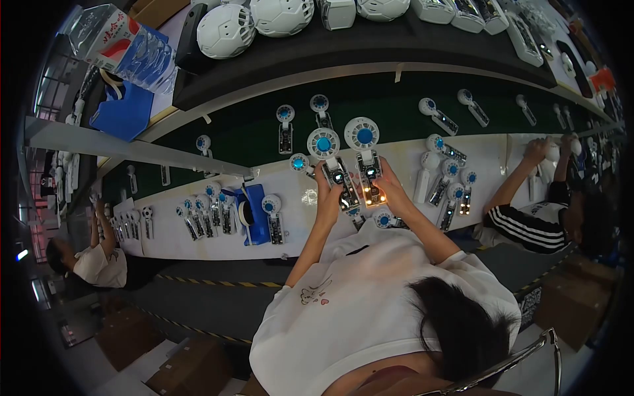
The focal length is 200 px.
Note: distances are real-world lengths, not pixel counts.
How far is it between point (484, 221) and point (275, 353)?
77.1 cm

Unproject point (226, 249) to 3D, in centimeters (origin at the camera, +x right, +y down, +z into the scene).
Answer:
(-37.3, 20.7, 68.9)

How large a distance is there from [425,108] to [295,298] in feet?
2.179

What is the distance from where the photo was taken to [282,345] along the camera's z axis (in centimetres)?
19.2

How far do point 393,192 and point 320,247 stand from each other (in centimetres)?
18.2

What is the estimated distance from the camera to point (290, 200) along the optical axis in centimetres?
68.6

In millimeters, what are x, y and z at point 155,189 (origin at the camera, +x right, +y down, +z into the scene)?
(-821, -26, 733)

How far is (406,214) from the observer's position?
1.174 ft

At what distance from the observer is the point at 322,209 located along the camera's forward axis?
38.4 cm

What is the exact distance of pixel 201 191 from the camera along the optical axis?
69.2 centimetres

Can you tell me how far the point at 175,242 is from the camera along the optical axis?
0.730m

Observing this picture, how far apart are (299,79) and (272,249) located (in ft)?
1.880

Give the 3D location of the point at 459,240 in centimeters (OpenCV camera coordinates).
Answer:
(94.4, 32.1, 116.5)

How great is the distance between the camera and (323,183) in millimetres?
396

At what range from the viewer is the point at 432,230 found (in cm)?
36.1

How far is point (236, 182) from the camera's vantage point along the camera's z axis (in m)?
0.706

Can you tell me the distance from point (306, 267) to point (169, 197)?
74.2 centimetres
